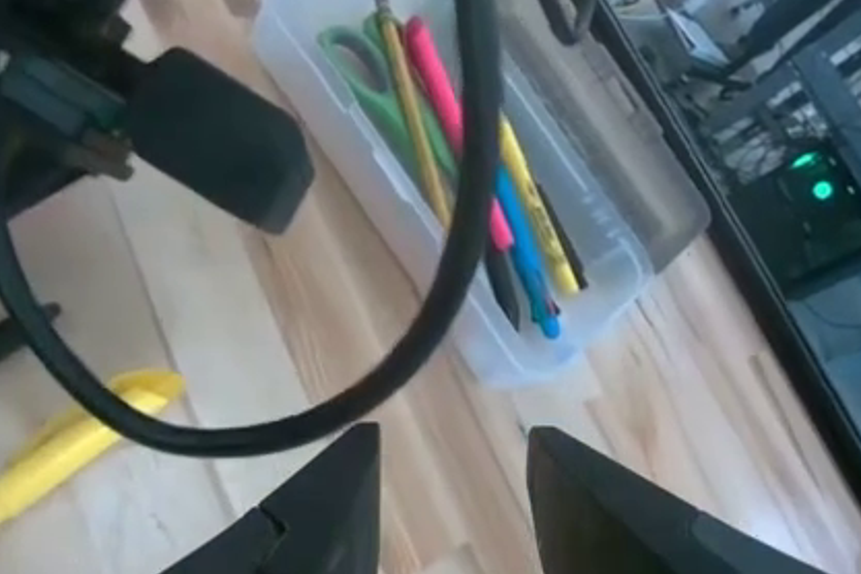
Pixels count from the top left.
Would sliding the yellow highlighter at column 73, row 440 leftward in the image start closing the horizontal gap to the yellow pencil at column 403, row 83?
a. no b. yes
a

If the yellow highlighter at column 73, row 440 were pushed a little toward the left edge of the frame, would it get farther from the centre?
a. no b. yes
b

